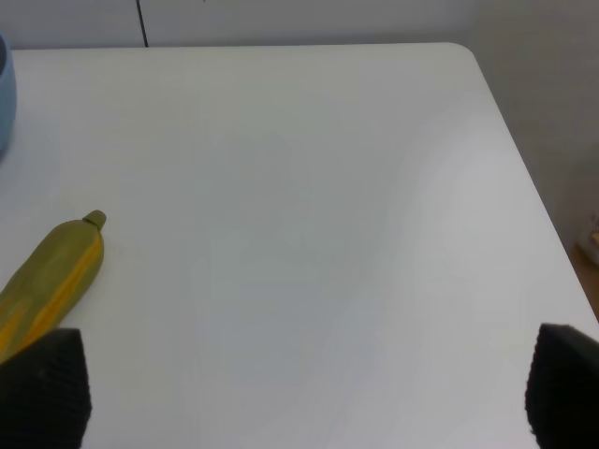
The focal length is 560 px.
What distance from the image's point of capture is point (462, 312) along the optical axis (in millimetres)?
451

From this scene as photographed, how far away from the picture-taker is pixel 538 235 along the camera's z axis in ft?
1.65

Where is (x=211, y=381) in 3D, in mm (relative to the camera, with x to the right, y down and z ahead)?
(-63, 112, 414)

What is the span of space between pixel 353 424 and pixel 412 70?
0.42m

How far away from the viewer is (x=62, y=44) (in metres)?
0.67

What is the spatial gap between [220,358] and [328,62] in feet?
1.29

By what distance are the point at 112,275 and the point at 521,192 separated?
1.240 feet

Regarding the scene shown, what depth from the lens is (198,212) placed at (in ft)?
1.70

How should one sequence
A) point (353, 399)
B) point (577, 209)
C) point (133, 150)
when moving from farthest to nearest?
point (577, 209) → point (133, 150) → point (353, 399)

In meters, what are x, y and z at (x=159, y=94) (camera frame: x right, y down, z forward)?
(-0.152, -0.148, 0.627)

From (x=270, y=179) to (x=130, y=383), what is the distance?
0.23 m

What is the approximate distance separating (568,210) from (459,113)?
0.57 metres

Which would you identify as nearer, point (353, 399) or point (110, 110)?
point (353, 399)

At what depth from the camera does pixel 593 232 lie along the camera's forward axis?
3.733 feet

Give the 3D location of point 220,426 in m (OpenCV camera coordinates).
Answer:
(-0.053, 0.137, 0.393)

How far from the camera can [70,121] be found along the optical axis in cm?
59.6

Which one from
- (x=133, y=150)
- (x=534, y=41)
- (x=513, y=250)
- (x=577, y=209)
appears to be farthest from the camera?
(x=577, y=209)

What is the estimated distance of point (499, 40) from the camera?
2.393 ft

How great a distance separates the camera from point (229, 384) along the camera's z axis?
41.2 cm

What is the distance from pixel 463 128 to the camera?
23.33 inches

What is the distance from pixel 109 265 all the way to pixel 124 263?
0.043ft

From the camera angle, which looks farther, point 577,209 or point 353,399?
point 577,209

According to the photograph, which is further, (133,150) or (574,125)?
(574,125)
